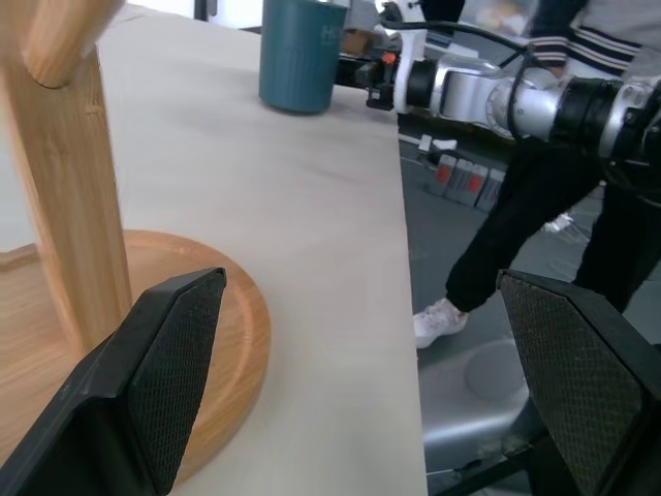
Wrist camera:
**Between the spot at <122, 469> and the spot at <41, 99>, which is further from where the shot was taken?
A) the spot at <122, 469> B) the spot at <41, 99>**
B

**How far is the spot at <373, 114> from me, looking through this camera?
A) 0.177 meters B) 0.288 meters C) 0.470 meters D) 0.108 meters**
C

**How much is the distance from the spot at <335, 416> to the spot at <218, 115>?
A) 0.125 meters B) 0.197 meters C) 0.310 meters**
C

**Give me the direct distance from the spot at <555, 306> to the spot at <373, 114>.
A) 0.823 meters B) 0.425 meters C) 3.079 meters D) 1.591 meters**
B

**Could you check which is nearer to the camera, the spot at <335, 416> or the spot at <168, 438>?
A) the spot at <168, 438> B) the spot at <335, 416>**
A

